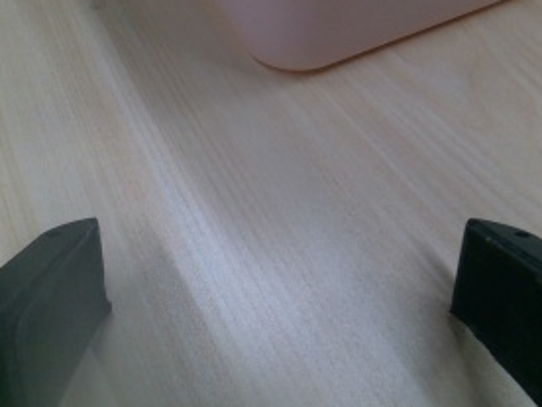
From where the picture was taken, the surface at column 495, row 8 is about 15.9 centimetres away.
Of the two, the surface at column 28, row 402 and the surface at column 283, row 284, the one nearest the camera is the surface at column 28, row 402.
As far as I can tell, the surface at column 305, row 242 is 11.0 centimetres from the camera.
From the camera, the surface at column 521, row 48 is more distant than the surface at column 462, row 354 by 5.2 centimetres.
Along the camera's viewing axis, the surface at column 344, row 193 is 11.8 centimetres out.
The distance separating the surface at column 283, row 284 and the surface at column 521, row 48 is roughly 11.7 centimetres.
In the real scene, the surface at column 344, row 193 and the surface at column 28, row 402 are separated by 8.7 centimetres, point to point.
